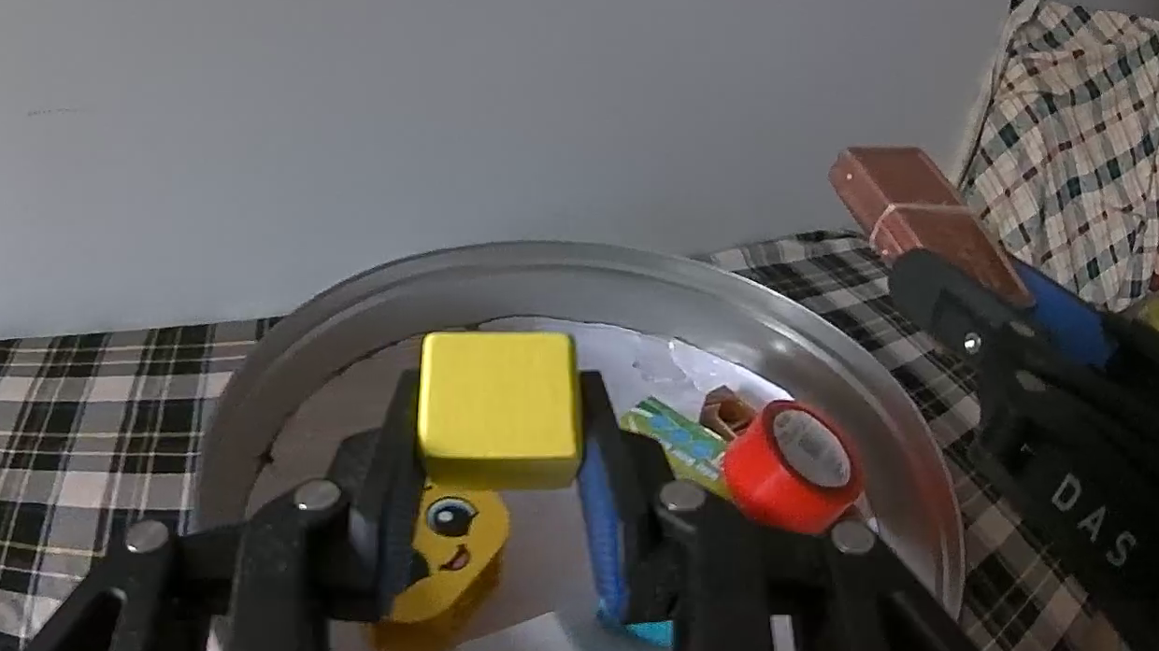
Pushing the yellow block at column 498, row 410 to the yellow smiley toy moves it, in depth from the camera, farther
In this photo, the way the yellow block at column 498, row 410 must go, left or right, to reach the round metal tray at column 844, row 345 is right.
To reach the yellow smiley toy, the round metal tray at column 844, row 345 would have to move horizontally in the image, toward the left.
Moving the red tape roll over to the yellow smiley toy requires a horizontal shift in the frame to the left.
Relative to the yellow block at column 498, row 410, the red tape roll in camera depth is farther.
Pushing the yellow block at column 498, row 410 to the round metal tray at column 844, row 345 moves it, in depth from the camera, farther
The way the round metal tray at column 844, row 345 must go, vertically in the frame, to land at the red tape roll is down.
